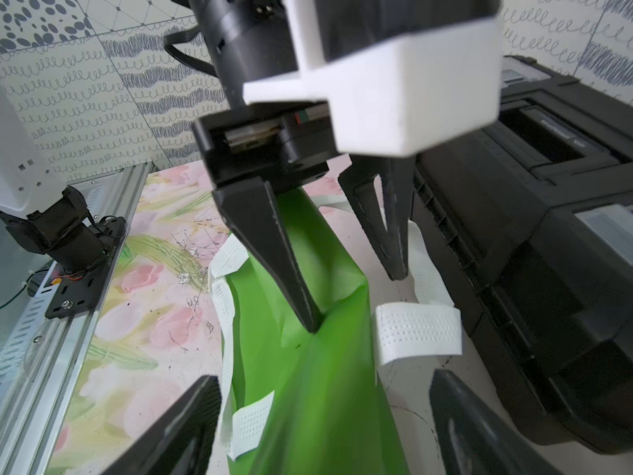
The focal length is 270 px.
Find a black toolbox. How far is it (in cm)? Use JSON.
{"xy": [585, 316], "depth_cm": 15.6}
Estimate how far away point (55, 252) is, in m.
0.41
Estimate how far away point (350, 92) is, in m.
0.06
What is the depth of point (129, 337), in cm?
37.5
